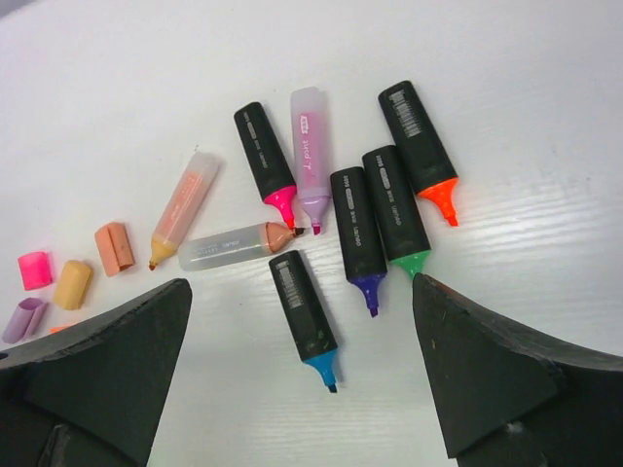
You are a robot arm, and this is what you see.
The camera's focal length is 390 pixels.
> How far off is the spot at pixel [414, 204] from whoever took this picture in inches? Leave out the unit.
9.6
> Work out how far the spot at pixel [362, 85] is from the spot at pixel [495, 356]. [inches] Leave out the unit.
9.0
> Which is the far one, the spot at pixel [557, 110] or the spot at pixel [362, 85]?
spot at pixel [362, 85]
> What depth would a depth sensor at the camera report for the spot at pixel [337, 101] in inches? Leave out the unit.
10.8
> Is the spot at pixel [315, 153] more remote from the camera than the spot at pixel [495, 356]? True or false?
true
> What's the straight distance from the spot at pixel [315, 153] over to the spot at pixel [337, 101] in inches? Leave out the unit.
1.7
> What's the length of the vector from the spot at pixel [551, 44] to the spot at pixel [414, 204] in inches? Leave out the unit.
5.0
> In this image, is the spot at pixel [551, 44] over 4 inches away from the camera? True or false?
true
